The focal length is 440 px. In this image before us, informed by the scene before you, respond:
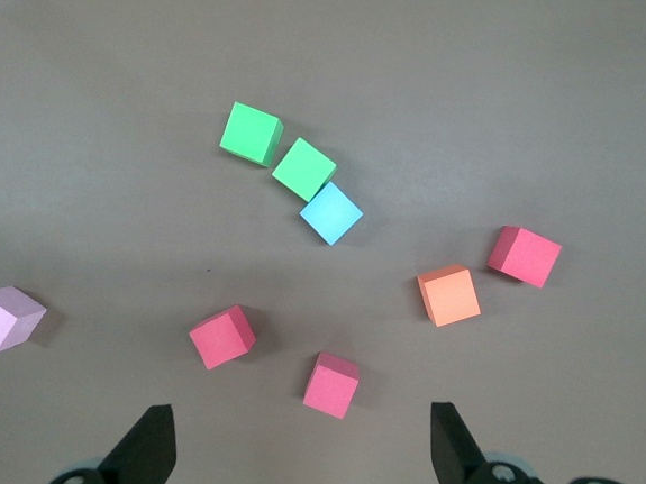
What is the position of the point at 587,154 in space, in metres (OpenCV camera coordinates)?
(0.371, -0.123, 0.602)

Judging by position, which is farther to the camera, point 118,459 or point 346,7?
point 346,7

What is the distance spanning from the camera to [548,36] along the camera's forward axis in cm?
59.5

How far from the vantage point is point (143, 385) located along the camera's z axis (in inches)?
25.49

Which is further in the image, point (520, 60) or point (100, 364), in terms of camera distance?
point (100, 364)

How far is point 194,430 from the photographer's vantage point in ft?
2.131

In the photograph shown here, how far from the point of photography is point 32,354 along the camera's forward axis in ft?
2.129

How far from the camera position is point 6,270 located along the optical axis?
0.642m

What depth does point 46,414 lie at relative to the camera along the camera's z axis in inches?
25.76

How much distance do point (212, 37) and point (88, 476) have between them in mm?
619

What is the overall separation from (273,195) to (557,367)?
0.485m

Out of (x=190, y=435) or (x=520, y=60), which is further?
(x=190, y=435)

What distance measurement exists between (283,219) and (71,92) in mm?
350

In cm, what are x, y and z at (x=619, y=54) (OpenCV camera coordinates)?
(40.9, -25.9, 59.3)

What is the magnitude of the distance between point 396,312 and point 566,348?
0.841ft

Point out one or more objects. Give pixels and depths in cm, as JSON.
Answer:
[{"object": "red blocks", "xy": [331, 384], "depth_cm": 57.4}]

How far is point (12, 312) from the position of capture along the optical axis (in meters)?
0.585

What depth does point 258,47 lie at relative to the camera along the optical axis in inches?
24.07
